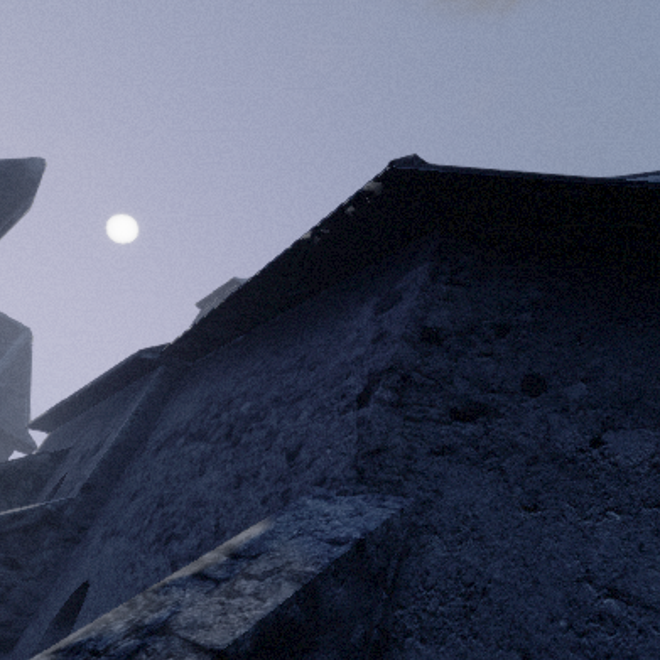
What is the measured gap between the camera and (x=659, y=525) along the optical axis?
8.33 ft

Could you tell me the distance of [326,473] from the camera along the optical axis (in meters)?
3.38

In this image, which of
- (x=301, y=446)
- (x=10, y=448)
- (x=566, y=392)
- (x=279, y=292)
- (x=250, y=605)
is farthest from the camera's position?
(x=10, y=448)

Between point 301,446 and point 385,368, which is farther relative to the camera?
point 301,446

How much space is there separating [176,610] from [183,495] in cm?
323

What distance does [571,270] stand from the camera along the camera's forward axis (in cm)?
354

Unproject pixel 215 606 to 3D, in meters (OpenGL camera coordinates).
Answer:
(-0.43, -1.08, -2.24)

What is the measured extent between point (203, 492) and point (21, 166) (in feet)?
49.5

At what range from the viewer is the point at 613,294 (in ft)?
11.0

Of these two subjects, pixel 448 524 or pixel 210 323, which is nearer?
pixel 448 524

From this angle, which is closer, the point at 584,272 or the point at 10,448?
the point at 584,272

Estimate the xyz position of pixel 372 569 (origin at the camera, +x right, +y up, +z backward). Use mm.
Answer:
(215, -1123, -2584)

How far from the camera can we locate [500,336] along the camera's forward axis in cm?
341

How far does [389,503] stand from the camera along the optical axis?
288cm

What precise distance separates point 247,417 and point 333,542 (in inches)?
109

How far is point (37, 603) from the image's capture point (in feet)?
24.2

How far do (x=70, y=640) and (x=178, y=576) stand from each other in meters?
0.45

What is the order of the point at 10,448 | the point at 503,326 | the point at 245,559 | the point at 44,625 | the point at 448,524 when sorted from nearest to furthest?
1. the point at 245,559
2. the point at 448,524
3. the point at 503,326
4. the point at 44,625
5. the point at 10,448

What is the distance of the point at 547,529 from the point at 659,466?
69cm

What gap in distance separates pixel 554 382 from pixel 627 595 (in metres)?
1.16

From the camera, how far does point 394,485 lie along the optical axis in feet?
10.0

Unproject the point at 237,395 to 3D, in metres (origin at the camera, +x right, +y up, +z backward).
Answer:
(-0.93, -0.68, -5.91)

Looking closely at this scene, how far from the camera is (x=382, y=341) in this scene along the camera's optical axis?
3.81 metres
